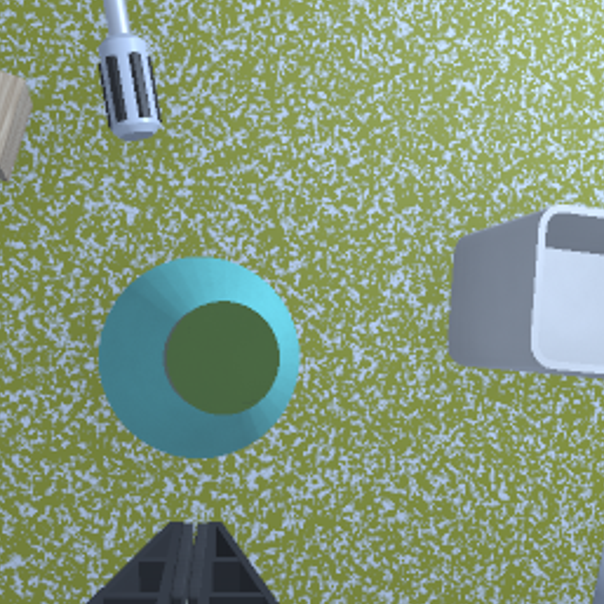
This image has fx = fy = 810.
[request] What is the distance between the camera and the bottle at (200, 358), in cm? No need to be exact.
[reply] Estimated at 21 cm.
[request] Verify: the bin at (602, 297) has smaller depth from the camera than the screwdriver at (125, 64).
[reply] no
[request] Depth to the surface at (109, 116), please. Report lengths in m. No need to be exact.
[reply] It's about 0.36 m away.
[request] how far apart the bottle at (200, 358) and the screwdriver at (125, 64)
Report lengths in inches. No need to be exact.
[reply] Approximately 8 in.
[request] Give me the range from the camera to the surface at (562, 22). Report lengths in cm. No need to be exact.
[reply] 43 cm from the camera.
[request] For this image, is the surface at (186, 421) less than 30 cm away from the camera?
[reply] yes
